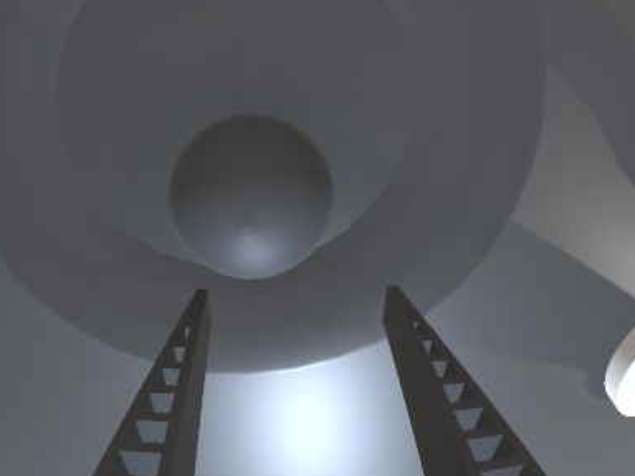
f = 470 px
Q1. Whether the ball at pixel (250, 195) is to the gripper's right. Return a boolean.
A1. False

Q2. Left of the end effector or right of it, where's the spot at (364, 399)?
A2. right

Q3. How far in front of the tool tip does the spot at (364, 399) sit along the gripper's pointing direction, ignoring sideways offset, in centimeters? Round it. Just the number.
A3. 4

